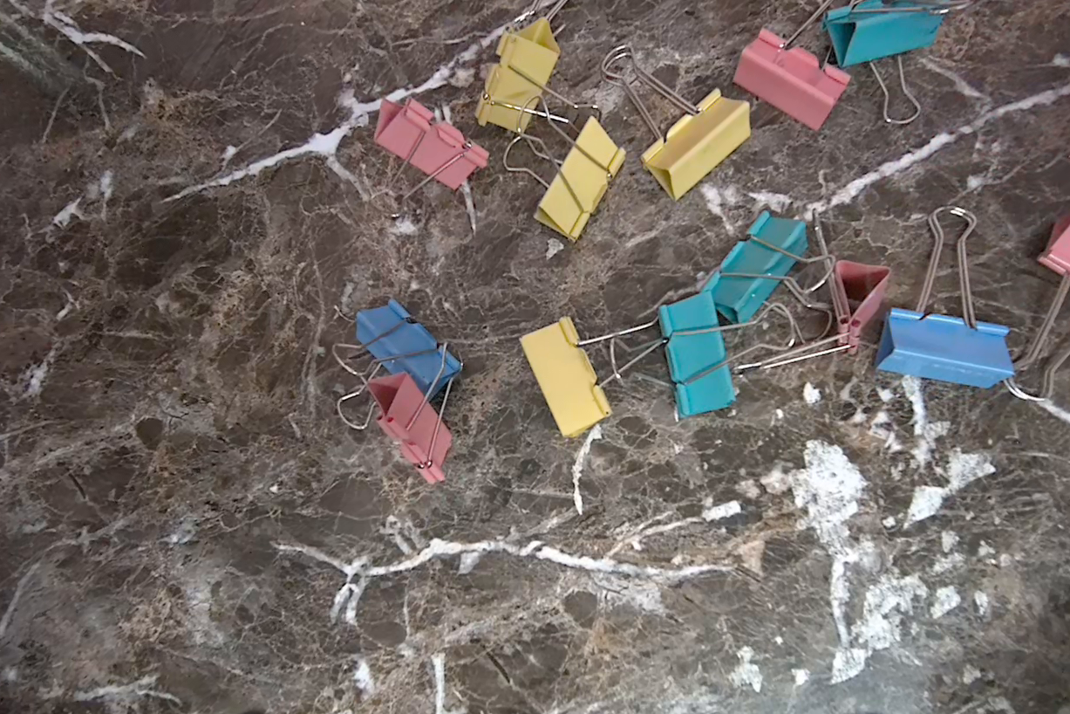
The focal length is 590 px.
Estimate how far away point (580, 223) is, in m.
0.299
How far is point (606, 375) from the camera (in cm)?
29.6
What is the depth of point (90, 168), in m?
0.346
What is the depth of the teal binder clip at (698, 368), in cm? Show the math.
True span ~ 5.1 cm
Edges: (683, 300), (708, 411)
Span in the image = sqrt((708 - 683)**2 + (411 - 300)**2) = 114 px
Depth = focal length * true span / span in the image = 590 * 5.1 / 114 = 26.4 cm
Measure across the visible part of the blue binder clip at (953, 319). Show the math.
True span ~ 8.3 cm
Edges: (943, 380), (971, 214)
Span in the image = sqrt((971 - 943)**2 + (380 - 214)**2) = 168 px
